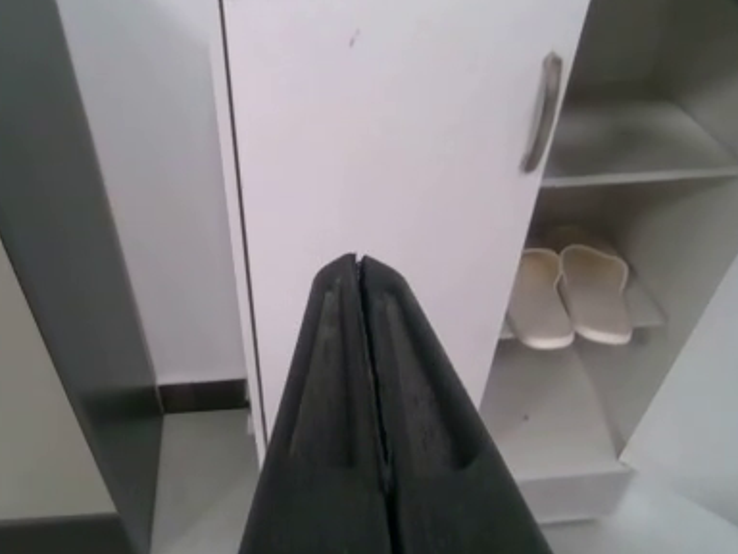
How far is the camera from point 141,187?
0.743 meters

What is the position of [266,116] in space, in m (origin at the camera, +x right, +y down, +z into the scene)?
(-0.072, -0.111, 0.435)

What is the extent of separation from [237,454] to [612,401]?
539 millimetres

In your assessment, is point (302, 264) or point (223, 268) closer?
point (302, 264)

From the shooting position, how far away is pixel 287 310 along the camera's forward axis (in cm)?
55.3

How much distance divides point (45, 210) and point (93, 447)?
0.864 ft

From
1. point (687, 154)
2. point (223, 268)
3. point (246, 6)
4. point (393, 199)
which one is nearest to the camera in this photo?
point (246, 6)

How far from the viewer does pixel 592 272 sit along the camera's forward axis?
75.9cm

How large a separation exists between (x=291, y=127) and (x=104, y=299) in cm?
38.2

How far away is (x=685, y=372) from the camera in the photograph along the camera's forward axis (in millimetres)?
705

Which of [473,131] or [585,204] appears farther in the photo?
[585,204]

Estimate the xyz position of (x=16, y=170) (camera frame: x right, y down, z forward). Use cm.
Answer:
(-27.8, -8.5, 47.3)

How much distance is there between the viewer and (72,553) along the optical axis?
782mm

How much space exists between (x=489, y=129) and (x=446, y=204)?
2.63 inches

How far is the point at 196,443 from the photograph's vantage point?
94.9cm

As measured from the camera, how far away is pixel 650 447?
2.562 ft

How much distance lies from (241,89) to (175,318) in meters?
0.533

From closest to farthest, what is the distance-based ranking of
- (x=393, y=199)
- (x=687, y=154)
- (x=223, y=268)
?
(x=393, y=199) < (x=687, y=154) < (x=223, y=268)

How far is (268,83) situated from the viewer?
420 mm

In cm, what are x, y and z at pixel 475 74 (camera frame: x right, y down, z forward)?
(7.1, -13.8, 44.3)

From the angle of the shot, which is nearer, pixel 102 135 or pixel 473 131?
pixel 473 131

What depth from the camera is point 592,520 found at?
0.906m

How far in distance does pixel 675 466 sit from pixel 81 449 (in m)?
0.685
